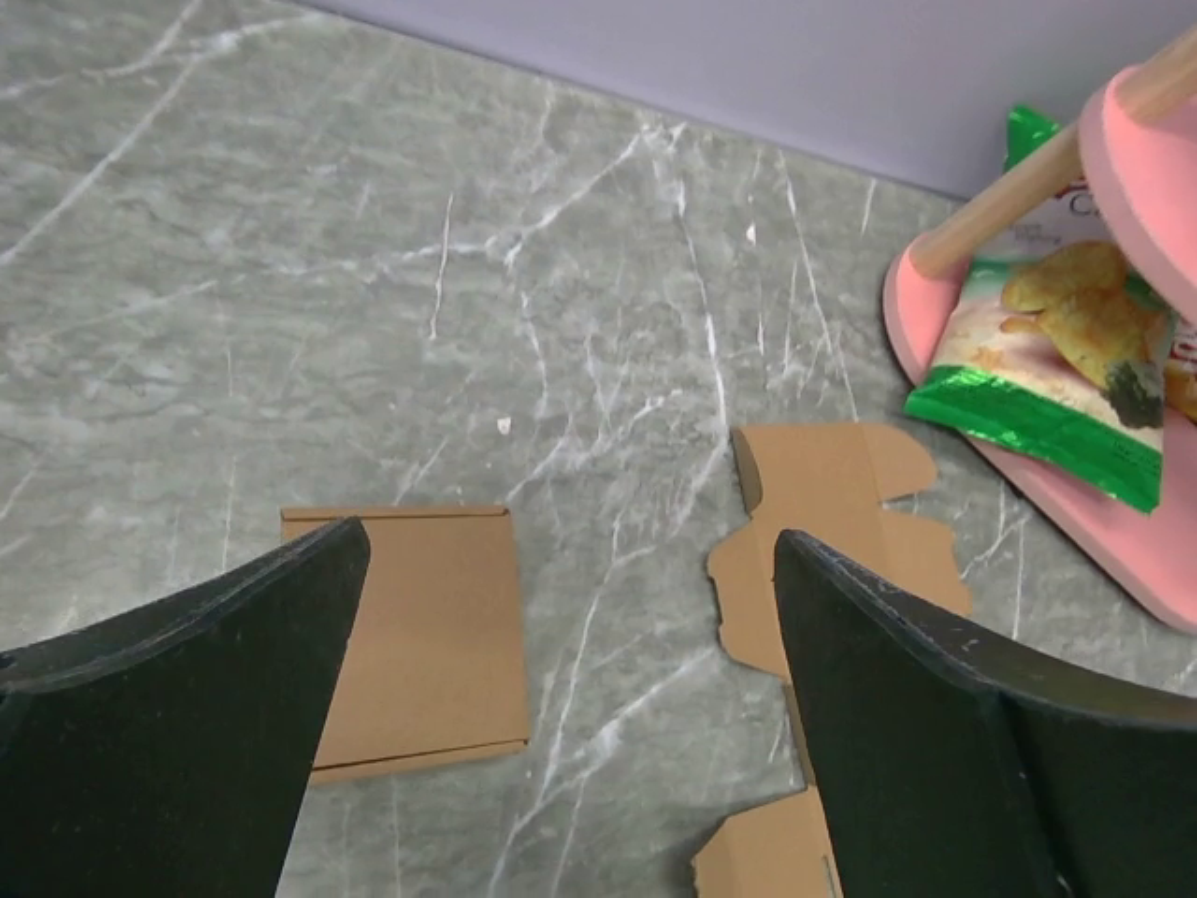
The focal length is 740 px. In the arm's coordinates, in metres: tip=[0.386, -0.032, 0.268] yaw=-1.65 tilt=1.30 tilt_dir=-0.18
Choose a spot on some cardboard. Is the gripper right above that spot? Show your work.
Cardboard: pixel (431, 693)
Spot straight below the gripper: (430, 655)
Gap right in the image ≈ 0.002 m
Gap up in the image ≈ -0.016 m
Image right, in the arm's axes = (cos(yaw), sin(yaw)) = (cos(-1.65), sin(-1.65)) = (-0.079, -0.997)
Image up, in the arm's axes = (-sin(yaw), cos(yaw)) = (0.997, -0.079)
Move = gap right × image right + gap up × image up = 0.002 × (-0.079, -0.997) + (-0.016) × (0.997, -0.079) = (-0.016, -0.001) m
Target = tip + move = (0.386, -0.032) + (-0.016, -0.001) = (0.370, -0.033) m
Length of the move = √((-0.016)² + (-0.001)²) = 0.016 m
Lined up (within 0.02 m)? 0.016 < 0.02, so yes
